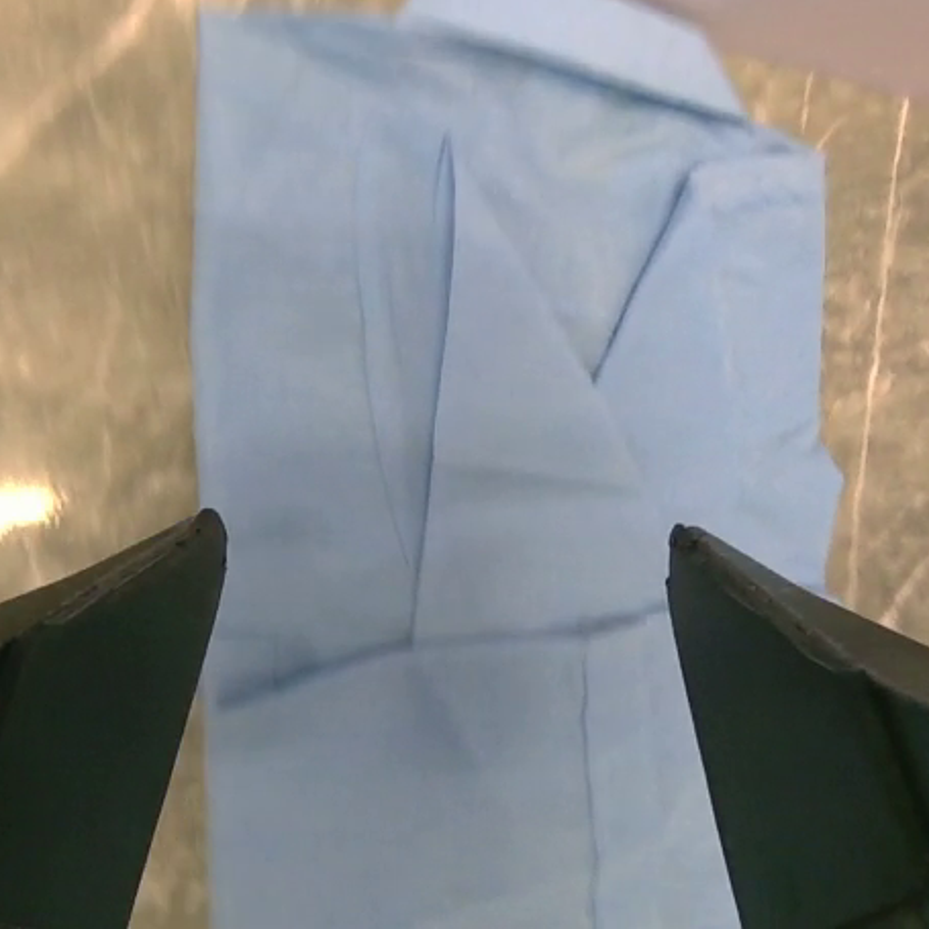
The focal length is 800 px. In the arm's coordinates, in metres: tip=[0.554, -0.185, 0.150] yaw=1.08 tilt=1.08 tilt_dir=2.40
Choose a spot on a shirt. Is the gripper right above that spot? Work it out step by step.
Shirt: at (517, 419)
Spot straight below the gripper: (291, 545)
Error right in the image: about 0.080 m
Error up in the image: about 0.048 m
Image right, in the arm's axes = (cos(yaw), sin(yaw)) = (cos(1.08), sin(1.08)) = (0.471, 0.882)
Image up, in the arm's axes = (-sin(yaw), cos(yaw)) = (-0.882, 0.471)
Move = error right * image right + error up * image up = 0.080 * (0.471, 0.882) + 0.048 * (-0.882, 0.471) = (-0.005, 0.093) m
Goal = tip + move = (0.554, -0.185) + (-0.005, 0.093) = (0.549, -0.092) m
Distance to move = sqrt((-0.005)^2 + 0.093^2) = 0.093 m
Lined up (within 0.02 m)? 0.093 >= 0.02, so no
